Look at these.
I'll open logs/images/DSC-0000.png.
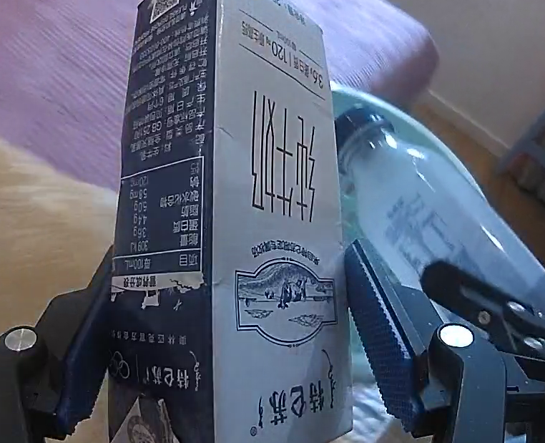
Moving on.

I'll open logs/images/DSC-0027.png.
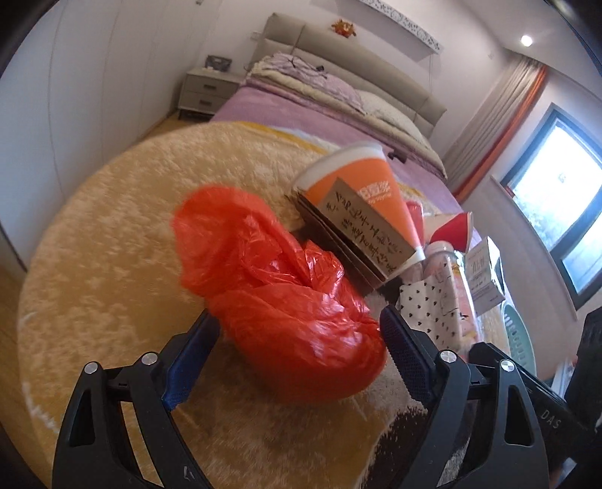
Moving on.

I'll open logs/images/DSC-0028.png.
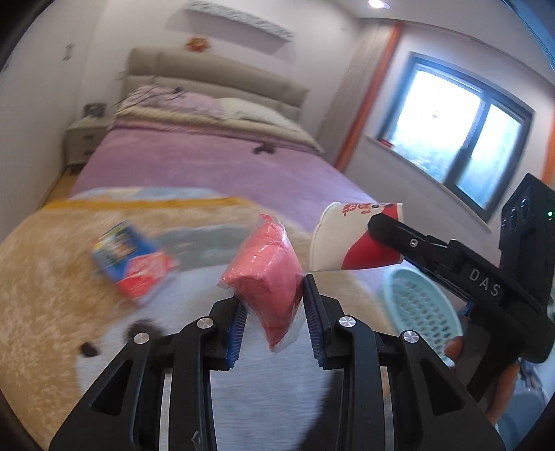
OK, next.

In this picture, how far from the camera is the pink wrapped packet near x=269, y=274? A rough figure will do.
about 4 inches
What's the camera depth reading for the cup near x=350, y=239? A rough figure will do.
about 6 inches
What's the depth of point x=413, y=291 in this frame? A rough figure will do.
about 18 inches
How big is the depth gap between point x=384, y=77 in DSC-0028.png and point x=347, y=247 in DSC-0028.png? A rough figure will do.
about 59 inches
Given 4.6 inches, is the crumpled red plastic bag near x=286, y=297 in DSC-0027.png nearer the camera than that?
yes
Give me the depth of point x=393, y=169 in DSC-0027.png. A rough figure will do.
about 42 inches
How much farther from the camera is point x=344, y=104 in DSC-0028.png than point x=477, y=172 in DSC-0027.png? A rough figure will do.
14 inches
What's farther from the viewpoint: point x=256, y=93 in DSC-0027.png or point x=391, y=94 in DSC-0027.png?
point x=391, y=94 in DSC-0027.png
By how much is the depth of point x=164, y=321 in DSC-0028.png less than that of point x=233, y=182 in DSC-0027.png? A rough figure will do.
1 inch
